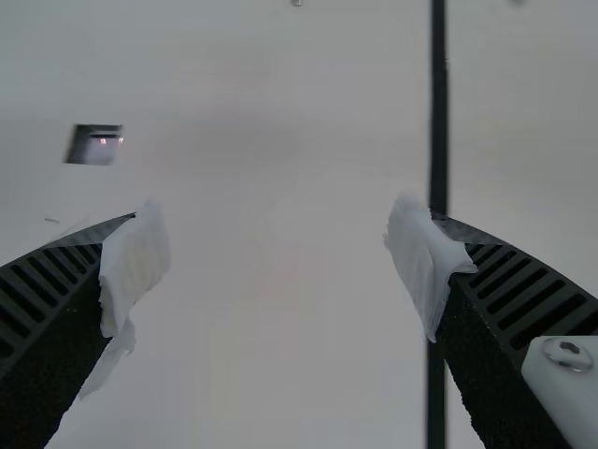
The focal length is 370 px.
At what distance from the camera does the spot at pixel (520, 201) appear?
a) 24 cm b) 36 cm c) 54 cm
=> b)
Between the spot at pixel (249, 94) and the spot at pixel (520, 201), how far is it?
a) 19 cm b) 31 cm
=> b)
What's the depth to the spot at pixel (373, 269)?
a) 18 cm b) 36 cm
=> b)
